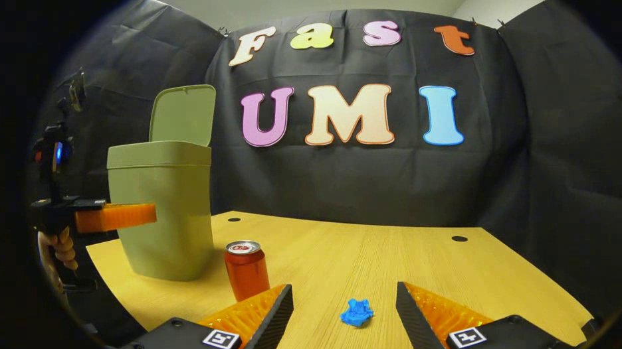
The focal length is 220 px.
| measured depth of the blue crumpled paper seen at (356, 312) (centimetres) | 21.2 |
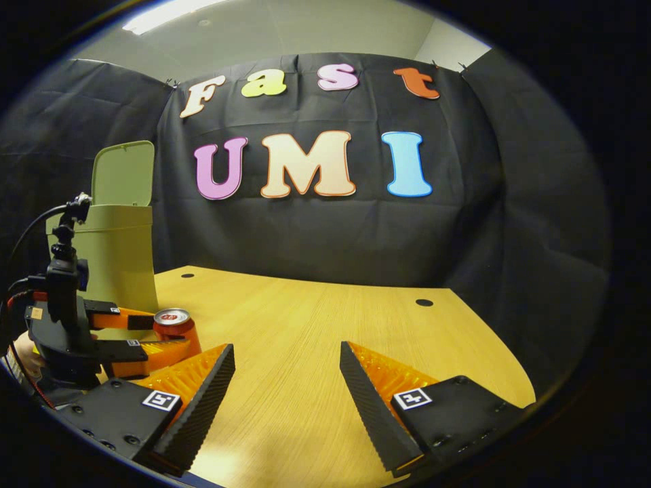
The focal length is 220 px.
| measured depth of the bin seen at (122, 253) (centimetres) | 24.5 |
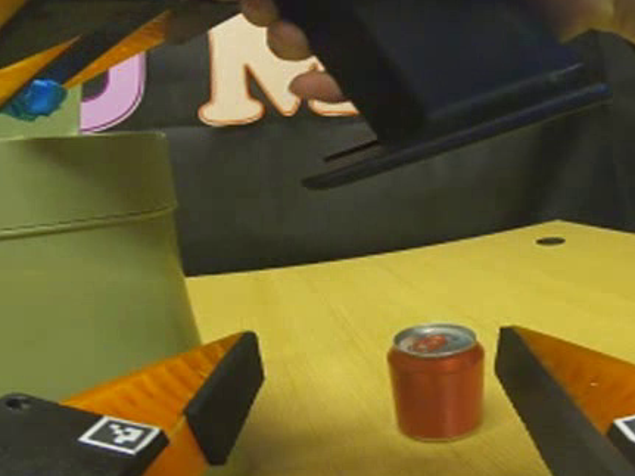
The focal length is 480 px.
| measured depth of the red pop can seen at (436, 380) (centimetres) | 27.6 |
